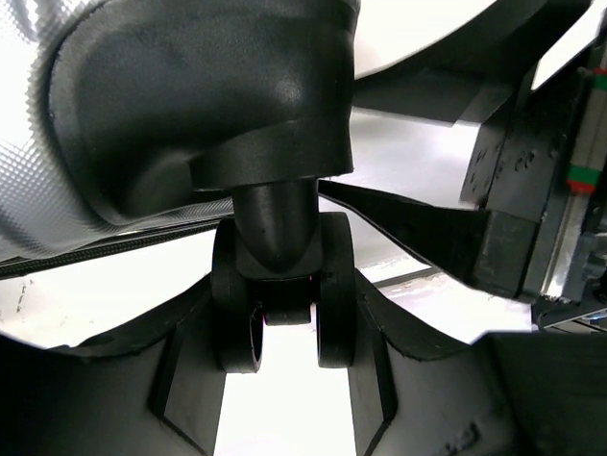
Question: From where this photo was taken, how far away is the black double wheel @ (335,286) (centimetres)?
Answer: 11.3cm

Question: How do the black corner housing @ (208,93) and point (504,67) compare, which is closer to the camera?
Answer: the black corner housing @ (208,93)

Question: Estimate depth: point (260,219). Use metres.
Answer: 0.105m

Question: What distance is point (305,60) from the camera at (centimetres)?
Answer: 8.5cm

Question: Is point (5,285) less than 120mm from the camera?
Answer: nope

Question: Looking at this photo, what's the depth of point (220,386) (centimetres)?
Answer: 11.8cm

